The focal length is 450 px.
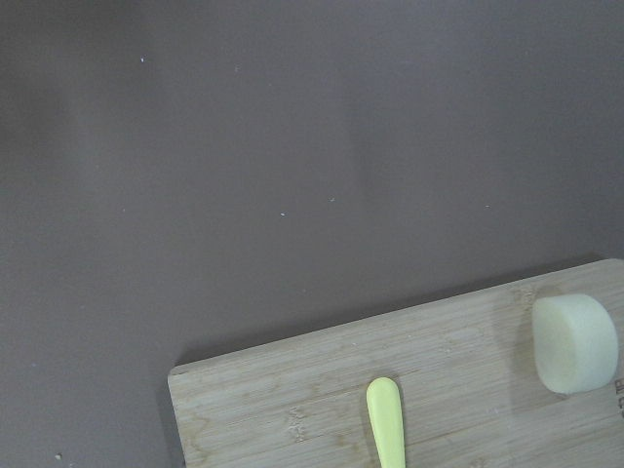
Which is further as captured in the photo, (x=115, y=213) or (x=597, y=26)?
(x=597, y=26)

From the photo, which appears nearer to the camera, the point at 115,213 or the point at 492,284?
the point at 115,213

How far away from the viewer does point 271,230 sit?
30.4cm

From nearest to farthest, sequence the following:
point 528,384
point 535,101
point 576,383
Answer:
point 576,383
point 528,384
point 535,101

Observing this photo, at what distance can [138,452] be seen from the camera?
289 millimetres

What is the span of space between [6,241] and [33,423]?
114mm

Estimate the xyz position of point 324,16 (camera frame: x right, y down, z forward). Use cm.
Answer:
(0.8, -15.2, 31.2)

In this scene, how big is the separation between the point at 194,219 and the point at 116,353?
0.321ft

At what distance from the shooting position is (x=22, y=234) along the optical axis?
280 millimetres

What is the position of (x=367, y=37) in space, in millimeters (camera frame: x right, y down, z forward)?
(38, -139, 316)

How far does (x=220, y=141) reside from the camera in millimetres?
300

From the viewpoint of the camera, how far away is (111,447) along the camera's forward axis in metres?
0.286

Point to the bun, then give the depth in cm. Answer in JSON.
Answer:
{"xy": [575, 341], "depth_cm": 28.0}

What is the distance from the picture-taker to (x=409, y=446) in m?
0.297

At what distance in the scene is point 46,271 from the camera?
11.11 inches

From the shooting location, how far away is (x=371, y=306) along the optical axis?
0.314m

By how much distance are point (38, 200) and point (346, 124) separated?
204mm

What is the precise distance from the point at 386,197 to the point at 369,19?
0.125 m
